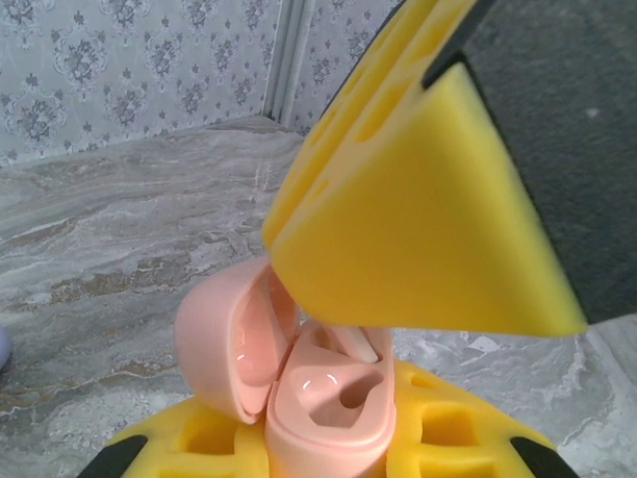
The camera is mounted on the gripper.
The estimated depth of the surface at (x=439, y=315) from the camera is 5.3 cm.
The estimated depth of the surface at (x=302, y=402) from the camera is 6.8 cm.
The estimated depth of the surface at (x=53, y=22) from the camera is 43.5 cm.
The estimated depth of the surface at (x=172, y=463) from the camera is 5.7 cm.
